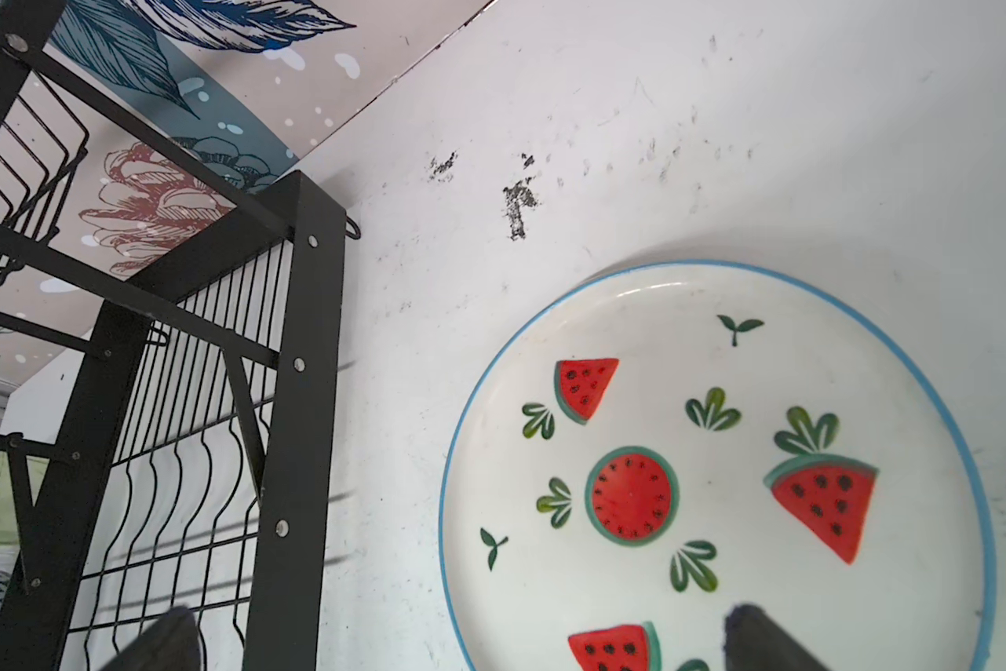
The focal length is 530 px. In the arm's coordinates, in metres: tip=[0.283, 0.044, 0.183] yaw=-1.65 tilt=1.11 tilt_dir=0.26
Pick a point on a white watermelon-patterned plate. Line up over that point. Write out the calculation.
White watermelon-patterned plate: pixel (713, 486)
Spot straight below the gripper: (679, 645)
Offset right in the image ~ 0.026 m
Offset up in the image ~ 0.053 m
Image right, in the arm's axes = (cos(yaw), sin(yaw)) = (cos(-1.65), sin(-1.65)) = (-0.079, -0.997)
Image up, in the arm's axes = (-sin(yaw), cos(yaw)) = (0.997, -0.079)
Move = offset right * image right + offset up * image up = 0.026 * (-0.079, -0.997) + 0.053 * (0.997, -0.079) = (0.051, -0.030) m
Target = tip + move = (0.283, 0.044) + (0.051, -0.030) = (0.334, 0.014) m
Distance to move = sqrt(0.051**2 + (-0.030)**2) = 0.059 m
Lined up before moving (within 0.02 m)? 0.059 >= 0.02, so no
